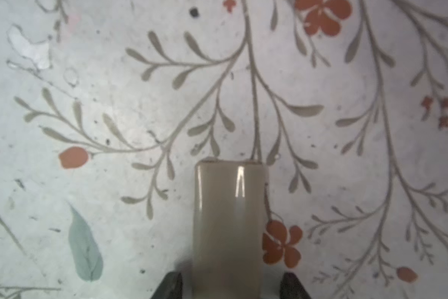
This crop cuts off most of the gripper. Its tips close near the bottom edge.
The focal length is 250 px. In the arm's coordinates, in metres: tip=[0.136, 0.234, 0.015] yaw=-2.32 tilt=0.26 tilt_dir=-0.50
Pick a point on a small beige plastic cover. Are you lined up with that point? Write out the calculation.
Small beige plastic cover: pixel (228, 232)
Spot straight below the gripper: (227, 287)
Error right in the picture ≈ 0.001 m
Error up in the picture ≈ 0.024 m
Picture right, in the arm's axes = (cos(yaw), sin(yaw)) = (cos(-2.32), sin(-2.32)) = (-0.681, -0.732)
Picture up, in the arm's axes = (-sin(yaw), cos(yaw)) = (0.732, -0.681)
Move = error right × picture right + error up × picture up = 0.001 × (-0.681, -0.732) + 0.024 × (0.732, -0.681) = (0.017, -0.017) m
Target = tip + move = (0.136, 0.234) + (0.017, -0.017) = (0.153, 0.217) m
Length of the move = √(0.017² + (-0.017)²) = 0.024 m
Lined up (within 0.02 m)? 0.024 ≥ 0.02, so no
